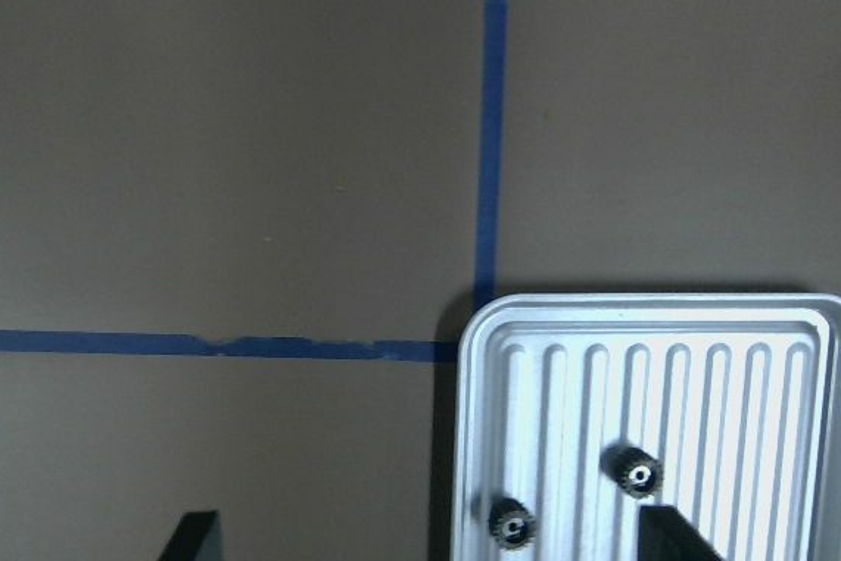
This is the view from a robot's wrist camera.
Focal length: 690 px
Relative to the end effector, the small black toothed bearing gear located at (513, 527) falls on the right.
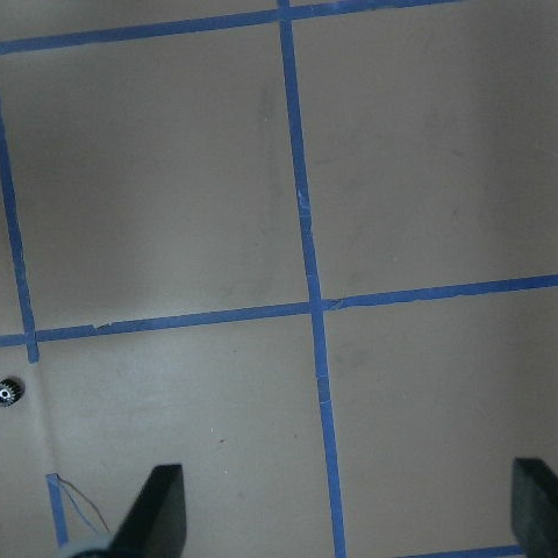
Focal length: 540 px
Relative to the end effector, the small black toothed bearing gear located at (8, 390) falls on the left.
